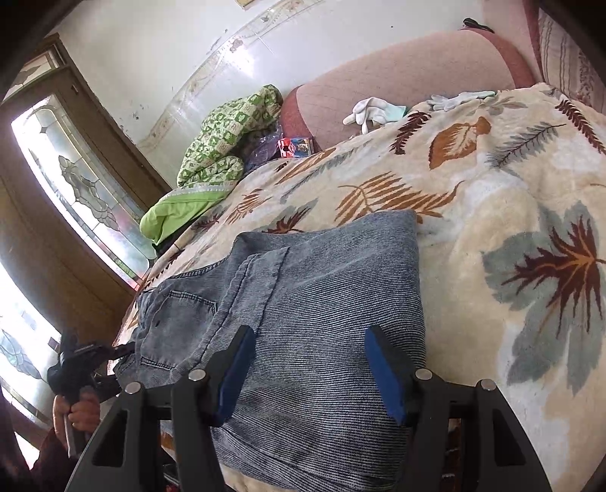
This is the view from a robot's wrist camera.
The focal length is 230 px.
Quick one: depth of the spot at pixel 163,150 in mm? -> It's about 1032 millimeters away.
How far is it from the spot at pixel 208,199 over to the small box at pixel 295,147 in mm? -> roughly 301 millimeters
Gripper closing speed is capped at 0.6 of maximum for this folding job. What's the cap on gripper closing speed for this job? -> 0.6 of maximum
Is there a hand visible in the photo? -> Yes, a hand is visible at the lower left.
Check which of the small box at pixel 295,147 and the spot at pixel 392,437 is farther from the camera. -> The small box at pixel 295,147 is the farther one.
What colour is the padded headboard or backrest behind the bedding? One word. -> Pink
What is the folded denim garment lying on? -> The leaf-patterned bedding
